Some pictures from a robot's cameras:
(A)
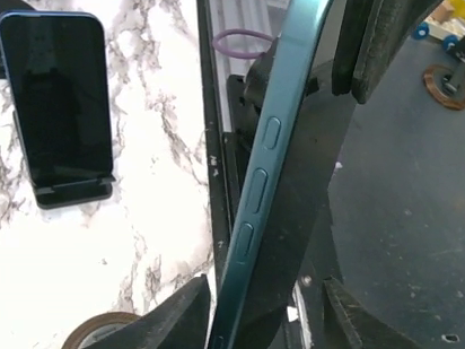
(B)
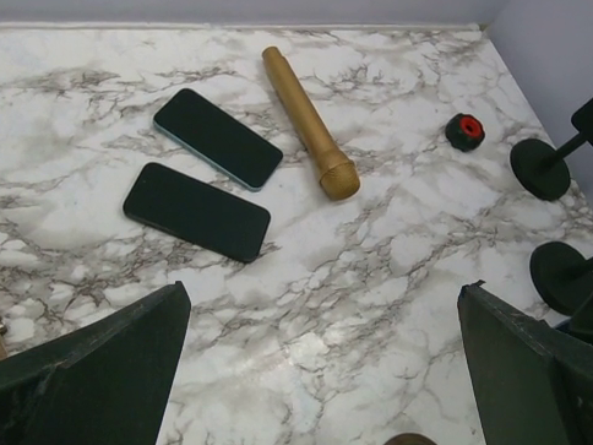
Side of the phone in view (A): left.
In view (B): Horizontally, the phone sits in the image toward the left.
